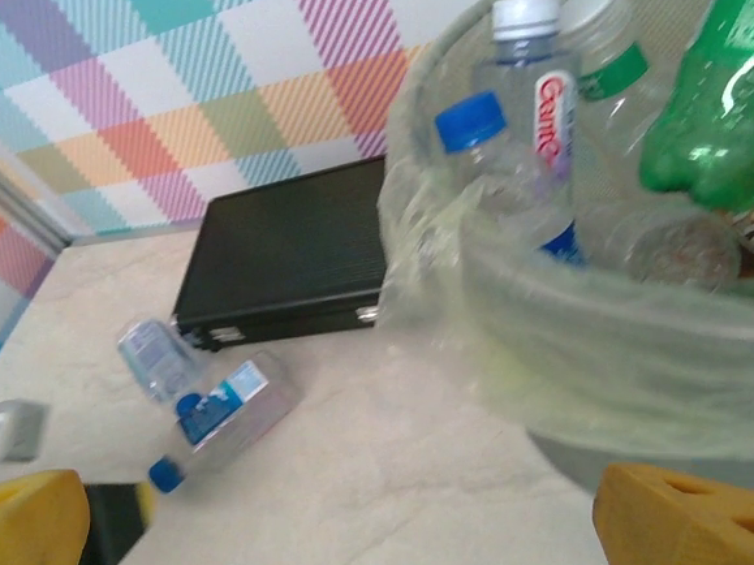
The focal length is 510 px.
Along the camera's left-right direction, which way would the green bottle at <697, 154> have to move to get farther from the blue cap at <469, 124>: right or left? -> Right
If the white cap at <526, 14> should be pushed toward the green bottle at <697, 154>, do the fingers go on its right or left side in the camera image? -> Left
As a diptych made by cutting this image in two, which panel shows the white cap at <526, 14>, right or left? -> Right
